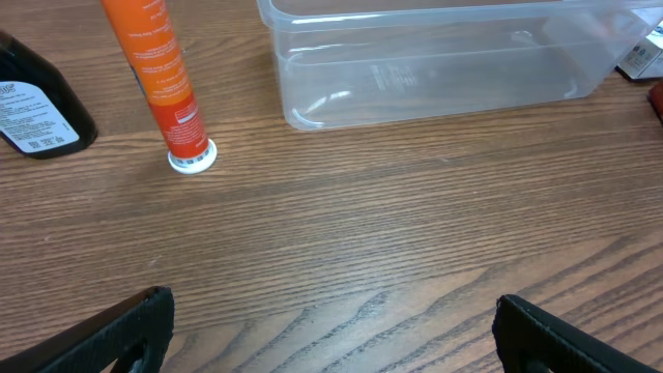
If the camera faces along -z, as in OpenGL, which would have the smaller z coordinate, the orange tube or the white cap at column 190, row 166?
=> the white cap
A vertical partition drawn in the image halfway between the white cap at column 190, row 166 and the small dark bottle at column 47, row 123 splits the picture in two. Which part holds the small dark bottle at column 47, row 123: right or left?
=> left
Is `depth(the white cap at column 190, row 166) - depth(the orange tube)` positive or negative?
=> positive
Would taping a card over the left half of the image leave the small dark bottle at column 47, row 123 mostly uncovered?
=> no
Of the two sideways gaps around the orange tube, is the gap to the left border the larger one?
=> no
